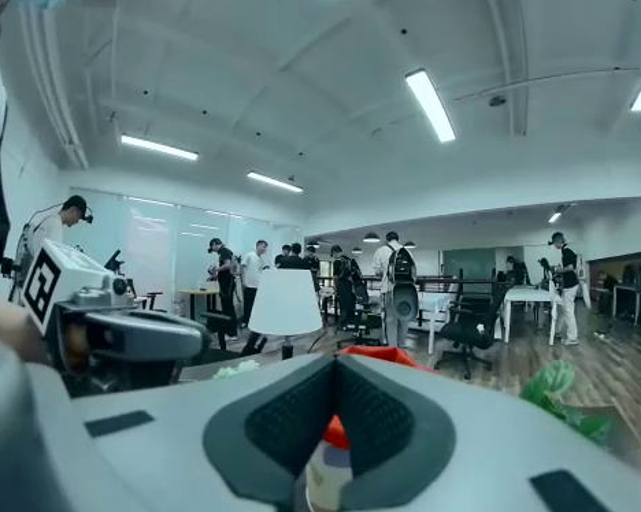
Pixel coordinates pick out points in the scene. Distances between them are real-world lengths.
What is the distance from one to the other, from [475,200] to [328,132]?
2.98 metres

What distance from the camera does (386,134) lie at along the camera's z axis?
11.083 ft

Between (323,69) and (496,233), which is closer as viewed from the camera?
(323,69)

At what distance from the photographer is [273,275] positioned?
577mm

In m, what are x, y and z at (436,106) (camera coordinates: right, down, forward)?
(1.165, -1.567, 1.653)

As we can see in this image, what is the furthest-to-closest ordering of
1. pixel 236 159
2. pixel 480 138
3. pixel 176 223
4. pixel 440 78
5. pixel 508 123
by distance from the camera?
1. pixel 236 159
2. pixel 176 223
3. pixel 480 138
4. pixel 508 123
5. pixel 440 78

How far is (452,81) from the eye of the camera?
1895 mm

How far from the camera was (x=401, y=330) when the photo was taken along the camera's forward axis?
7.600 feet

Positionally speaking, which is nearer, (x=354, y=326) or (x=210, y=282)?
(x=354, y=326)

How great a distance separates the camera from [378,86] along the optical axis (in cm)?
241.5

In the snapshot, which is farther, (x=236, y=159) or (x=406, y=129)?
(x=236, y=159)

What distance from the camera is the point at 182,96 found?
2.53m

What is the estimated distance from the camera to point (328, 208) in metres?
5.29

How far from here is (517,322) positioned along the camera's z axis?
3078mm

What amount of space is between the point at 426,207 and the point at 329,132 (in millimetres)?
2353

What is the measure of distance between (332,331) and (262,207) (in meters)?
3.43

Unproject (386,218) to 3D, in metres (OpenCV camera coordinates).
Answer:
(1.376, -0.791, 4.103)

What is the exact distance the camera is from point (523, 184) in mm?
2252

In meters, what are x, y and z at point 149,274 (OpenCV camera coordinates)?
(-3.292, 0.352, 3.407)

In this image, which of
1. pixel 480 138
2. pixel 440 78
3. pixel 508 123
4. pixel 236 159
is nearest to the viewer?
pixel 440 78

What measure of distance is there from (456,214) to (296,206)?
13.241ft

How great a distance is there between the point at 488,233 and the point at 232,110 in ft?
19.83

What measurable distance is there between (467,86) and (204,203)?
5.18 metres
